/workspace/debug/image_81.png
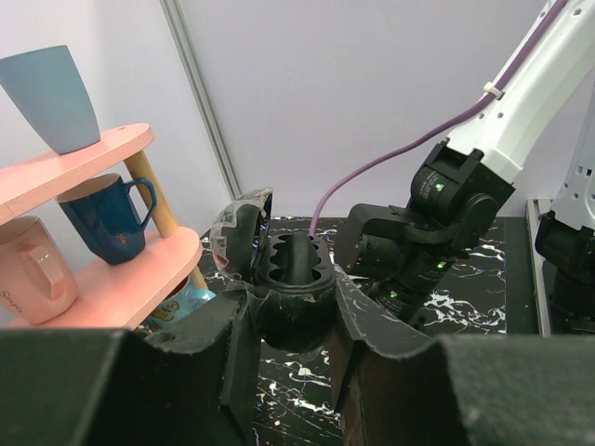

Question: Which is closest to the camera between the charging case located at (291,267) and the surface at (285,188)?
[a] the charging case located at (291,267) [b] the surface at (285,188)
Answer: [a] the charging case located at (291,267)

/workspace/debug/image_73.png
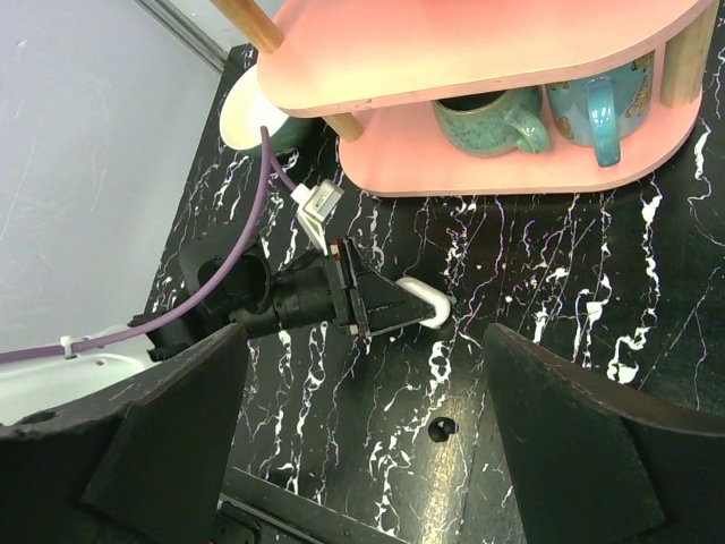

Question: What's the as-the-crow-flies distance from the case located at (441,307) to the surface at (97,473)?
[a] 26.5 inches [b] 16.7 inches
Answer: [b] 16.7 inches

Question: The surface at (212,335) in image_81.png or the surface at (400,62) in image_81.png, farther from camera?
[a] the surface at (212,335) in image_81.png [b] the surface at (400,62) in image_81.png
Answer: [b] the surface at (400,62) in image_81.png

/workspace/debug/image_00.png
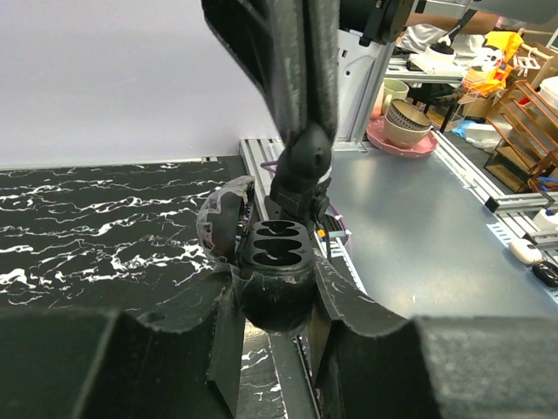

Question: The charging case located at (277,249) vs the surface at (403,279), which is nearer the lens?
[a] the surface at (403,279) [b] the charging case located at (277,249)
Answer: [b] the charging case located at (277,249)

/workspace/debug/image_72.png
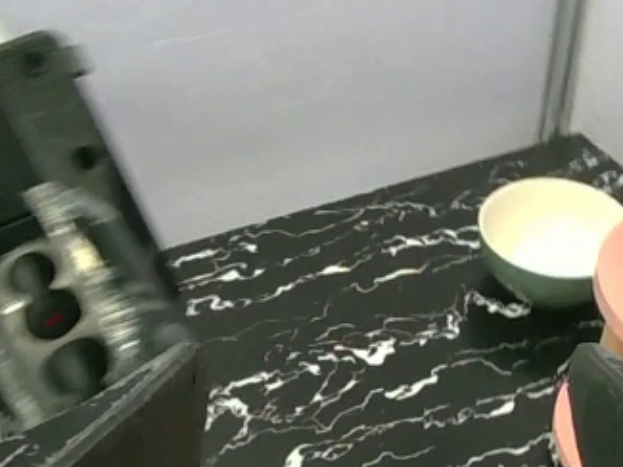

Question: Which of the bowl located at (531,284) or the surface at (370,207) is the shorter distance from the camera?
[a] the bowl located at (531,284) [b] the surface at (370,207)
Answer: [a] the bowl located at (531,284)

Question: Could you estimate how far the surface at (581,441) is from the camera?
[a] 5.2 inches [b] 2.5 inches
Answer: [a] 5.2 inches

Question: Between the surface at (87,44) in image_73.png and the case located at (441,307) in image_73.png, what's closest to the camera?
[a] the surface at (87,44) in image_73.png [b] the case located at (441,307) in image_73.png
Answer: [b] the case located at (441,307) in image_73.png

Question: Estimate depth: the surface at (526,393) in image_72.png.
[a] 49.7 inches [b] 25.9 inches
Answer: [b] 25.9 inches

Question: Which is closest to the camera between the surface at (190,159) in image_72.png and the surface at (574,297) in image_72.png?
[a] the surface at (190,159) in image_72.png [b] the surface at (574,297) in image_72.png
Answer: [b] the surface at (574,297) in image_72.png

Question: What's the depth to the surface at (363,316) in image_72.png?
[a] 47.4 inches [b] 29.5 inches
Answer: [b] 29.5 inches

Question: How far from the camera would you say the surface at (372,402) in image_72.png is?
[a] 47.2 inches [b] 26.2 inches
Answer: [b] 26.2 inches

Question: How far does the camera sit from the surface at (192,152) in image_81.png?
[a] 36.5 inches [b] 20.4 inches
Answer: [a] 36.5 inches

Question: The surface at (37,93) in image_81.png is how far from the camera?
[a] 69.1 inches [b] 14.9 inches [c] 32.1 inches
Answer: [b] 14.9 inches

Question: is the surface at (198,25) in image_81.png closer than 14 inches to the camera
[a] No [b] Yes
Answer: [a] No

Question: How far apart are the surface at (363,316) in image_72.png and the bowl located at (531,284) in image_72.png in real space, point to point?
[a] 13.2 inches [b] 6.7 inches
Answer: [b] 6.7 inches

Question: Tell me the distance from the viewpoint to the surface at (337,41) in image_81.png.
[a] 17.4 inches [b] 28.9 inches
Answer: [b] 28.9 inches

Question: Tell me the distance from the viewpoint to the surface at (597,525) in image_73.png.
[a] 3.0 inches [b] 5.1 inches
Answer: [a] 3.0 inches

